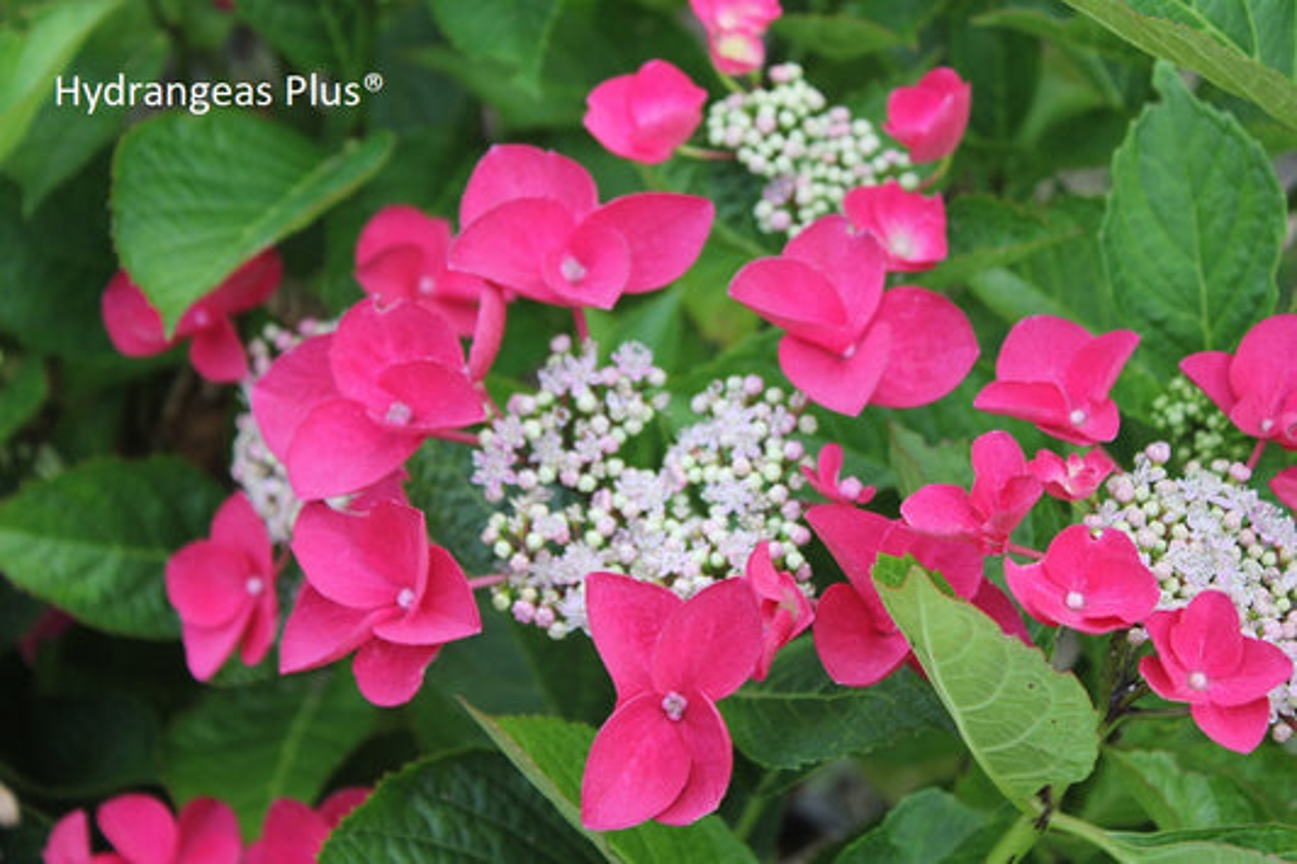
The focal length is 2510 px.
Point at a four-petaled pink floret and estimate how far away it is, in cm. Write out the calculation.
Pixel: (665, 697)
Opposite edges: (643, 821), (682, 602)
Apparent size = sqrt((682 - 643)^2 + (821 - 602)^2) = 222 px
Physical size: about 4.2 cm
Distance = focal length * physical size / apparent size = 2510 * 4.2 / 222 = 47.5 cm
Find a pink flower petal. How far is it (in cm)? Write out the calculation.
Pixel: (633, 765)
Opposite edges: (604, 828), (660, 697)
Apparent size = sqrt((660 - 604)^2 + (828 - 697)^2) = 142 px
Physical size: about 2.7 cm
Distance = focal length * physical size / apparent size = 2510 * 2.7 / 142 = 47.7 cm
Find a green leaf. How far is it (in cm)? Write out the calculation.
Pixel: (1191, 227)
Opposite edges: (1169, 66), (1193, 351)
Apparent size = sqrt((1193 - 1169)^2 + (351 - 66)^2) = 286 px
Physical size: about 6.4 cm
Distance = focal length * physical size / apparent size = 2510 * 6.4 / 286 = 56.2 cm
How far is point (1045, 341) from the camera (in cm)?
50.5
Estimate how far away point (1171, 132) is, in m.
0.556
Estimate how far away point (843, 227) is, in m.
0.522
